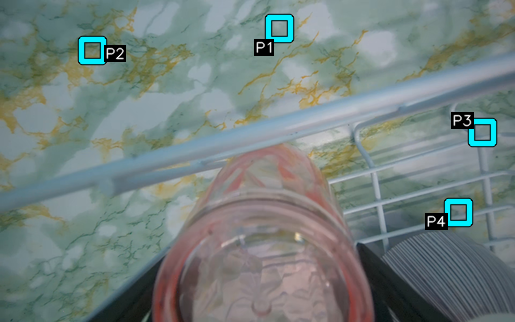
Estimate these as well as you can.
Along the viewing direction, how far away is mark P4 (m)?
~0.165 m
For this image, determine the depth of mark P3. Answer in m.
~0.158 m
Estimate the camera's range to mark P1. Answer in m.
~0.150 m
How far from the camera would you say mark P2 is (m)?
~0.154 m
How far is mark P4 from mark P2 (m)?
~0.351 m
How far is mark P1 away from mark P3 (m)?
~0.196 m
